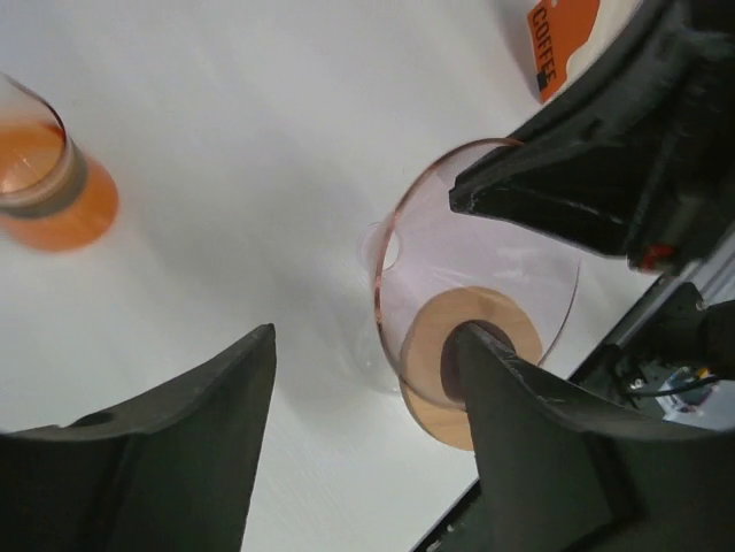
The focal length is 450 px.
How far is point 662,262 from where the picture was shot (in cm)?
17.4

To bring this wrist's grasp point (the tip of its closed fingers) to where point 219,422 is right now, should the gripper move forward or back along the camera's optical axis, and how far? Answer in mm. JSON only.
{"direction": "back", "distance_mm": 55}

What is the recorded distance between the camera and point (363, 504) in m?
0.43

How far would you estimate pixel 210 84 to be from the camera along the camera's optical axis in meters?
0.44

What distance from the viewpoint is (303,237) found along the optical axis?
448 millimetres

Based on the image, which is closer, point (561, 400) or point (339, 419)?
point (561, 400)

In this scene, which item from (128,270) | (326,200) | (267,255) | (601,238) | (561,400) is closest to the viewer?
(561,400)

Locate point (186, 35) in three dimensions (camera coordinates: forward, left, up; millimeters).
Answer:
(435, 181, 239)

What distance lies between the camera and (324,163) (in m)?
0.47

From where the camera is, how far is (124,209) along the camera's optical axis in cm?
39.5

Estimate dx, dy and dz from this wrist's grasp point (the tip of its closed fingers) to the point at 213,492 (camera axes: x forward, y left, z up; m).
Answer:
(-0.059, 0.030, -0.026)

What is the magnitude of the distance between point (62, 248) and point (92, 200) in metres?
0.06

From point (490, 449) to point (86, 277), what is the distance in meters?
0.38

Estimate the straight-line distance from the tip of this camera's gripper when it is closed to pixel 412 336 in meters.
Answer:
0.17

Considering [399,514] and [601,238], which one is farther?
[399,514]

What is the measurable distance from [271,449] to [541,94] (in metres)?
0.54

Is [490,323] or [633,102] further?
[490,323]

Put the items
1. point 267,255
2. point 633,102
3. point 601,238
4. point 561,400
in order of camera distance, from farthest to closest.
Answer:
point 267,255
point 601,238
point 633,102
point 561,400

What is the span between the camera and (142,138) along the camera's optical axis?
40.8 cm

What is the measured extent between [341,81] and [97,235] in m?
0.29

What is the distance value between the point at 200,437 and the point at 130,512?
22 millimetres

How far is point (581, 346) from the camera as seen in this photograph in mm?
551

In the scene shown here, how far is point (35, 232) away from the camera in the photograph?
1.093 ft

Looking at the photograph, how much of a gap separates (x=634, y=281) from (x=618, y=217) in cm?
48.5

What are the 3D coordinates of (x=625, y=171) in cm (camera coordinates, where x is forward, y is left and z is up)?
(16.4, -9.3, 4.0)

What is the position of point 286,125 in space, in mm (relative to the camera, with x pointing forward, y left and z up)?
(458, 87, 157)

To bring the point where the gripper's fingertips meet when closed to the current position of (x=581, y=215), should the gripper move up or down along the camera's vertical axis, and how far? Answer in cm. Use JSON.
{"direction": "up", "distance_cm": 4.5}
